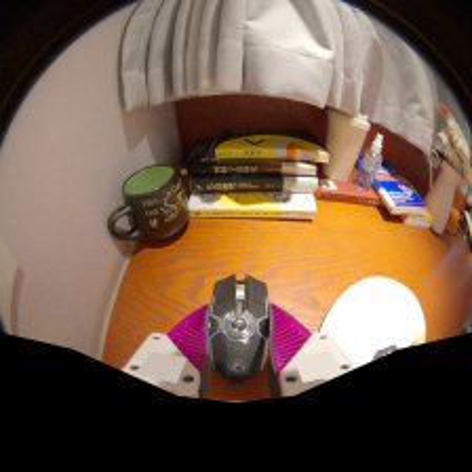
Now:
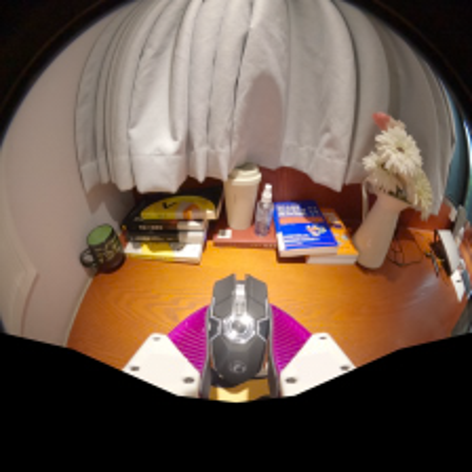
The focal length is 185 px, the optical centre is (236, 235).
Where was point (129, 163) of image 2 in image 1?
[242, 56]
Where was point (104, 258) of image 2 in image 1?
[160, 217]
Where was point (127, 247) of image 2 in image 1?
[191, 202]
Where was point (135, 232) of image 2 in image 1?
[207, 178]
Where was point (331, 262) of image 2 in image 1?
[418, 224]
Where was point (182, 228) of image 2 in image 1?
[288, 171]
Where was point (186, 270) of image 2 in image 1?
[299, 230]
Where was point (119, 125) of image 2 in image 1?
[229, 13]
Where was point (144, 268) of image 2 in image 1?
[229, 232]
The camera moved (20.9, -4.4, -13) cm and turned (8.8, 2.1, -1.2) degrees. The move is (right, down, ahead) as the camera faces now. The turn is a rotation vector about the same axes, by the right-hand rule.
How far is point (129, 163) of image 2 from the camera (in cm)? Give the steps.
In image 1: (242, 56)
Lens distortion: too large to triangulate
Depth ≈ 28.5 cm
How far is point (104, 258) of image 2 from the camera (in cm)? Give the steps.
In image 1: (160, 217)
Lens distortion: too large to triangulate
Depth ≈ 35.5 cm
